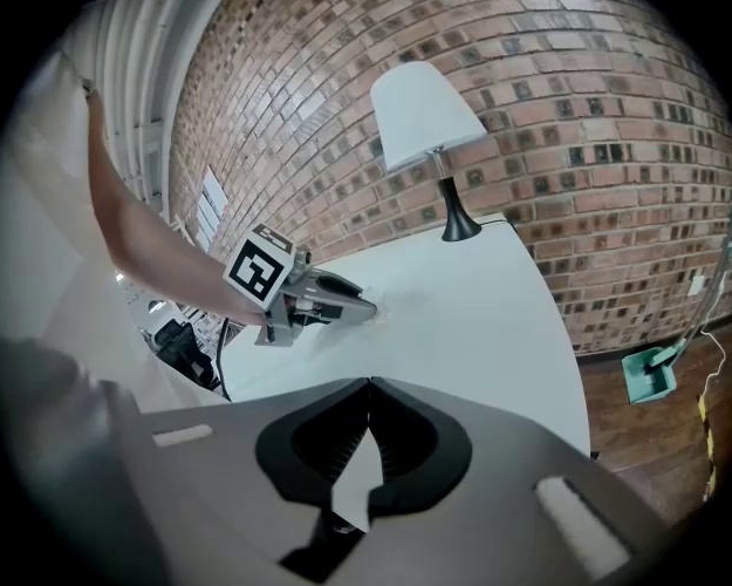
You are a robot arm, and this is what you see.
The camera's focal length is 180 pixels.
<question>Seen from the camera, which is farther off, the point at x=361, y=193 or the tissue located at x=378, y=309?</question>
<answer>The point at x=361, y=193, by depth.</answer>
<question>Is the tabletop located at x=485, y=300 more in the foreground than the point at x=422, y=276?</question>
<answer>yes</answer>
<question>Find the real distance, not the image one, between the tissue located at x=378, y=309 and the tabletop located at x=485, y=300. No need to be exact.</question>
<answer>It's about 14 cm.</answer>
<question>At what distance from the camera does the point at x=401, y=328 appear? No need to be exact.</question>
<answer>Looks like 23 cm.</answer>
